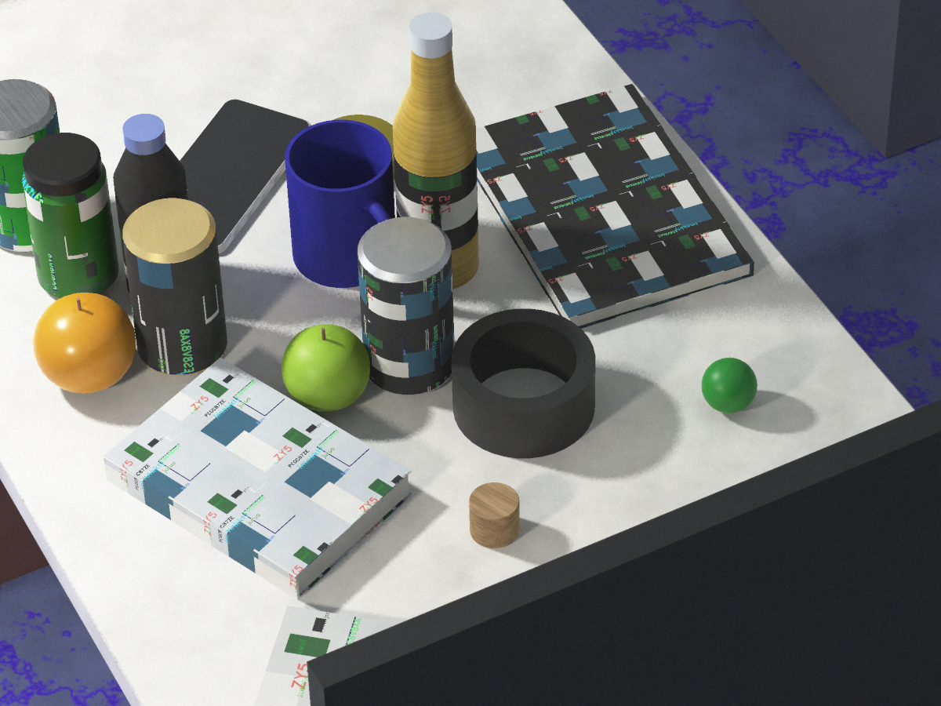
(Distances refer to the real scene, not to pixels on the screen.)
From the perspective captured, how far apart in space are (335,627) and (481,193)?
0.450 metres

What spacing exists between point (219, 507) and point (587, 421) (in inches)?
10.74

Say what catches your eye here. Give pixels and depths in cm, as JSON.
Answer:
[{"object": "mug", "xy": [336, 196], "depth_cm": 240.2}, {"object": "cylinder", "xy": [494, 514], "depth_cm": 226.7}]

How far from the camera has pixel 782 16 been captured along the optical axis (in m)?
3.674

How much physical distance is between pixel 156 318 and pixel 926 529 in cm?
70.3

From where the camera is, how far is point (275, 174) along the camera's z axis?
2.546 meters

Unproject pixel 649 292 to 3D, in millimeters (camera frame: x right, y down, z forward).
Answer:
(132, -44, 2437)

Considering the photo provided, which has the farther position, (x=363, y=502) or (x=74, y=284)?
(x=74, y=284)

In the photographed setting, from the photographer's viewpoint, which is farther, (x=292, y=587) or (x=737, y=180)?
(x=737, y=180)

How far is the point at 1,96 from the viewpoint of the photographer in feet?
8.010

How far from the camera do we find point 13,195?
245.5cm

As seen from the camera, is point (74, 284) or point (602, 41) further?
point (602, 41)

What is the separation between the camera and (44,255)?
2.433m

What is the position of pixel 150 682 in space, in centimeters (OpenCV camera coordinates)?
(-21.3, 21.9, 221.0)

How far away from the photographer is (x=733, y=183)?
11.646ft

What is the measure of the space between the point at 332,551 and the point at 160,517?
0.131 m

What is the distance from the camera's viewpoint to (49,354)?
7.734 feet

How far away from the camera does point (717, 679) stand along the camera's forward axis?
6.111 ft
